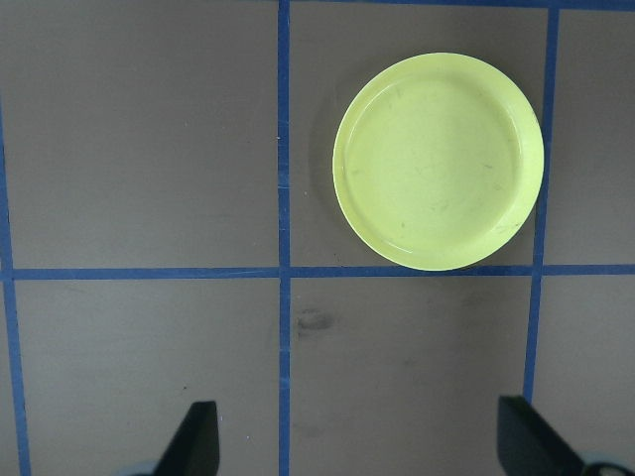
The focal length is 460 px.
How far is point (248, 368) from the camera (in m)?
0.43
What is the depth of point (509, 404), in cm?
13.7
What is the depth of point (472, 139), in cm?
40.9
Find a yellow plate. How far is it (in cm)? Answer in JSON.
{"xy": [438, 154], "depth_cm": 41.0}
